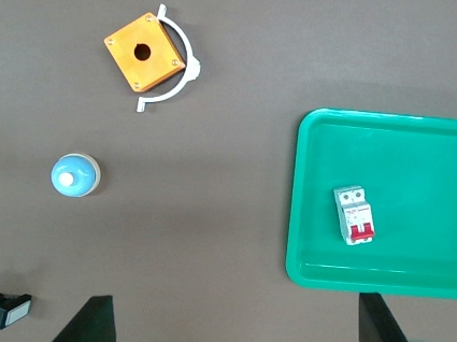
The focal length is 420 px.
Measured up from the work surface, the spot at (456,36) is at 0 millimeters.
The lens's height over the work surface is 605 millimeters.
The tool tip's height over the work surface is 449 millimeters.
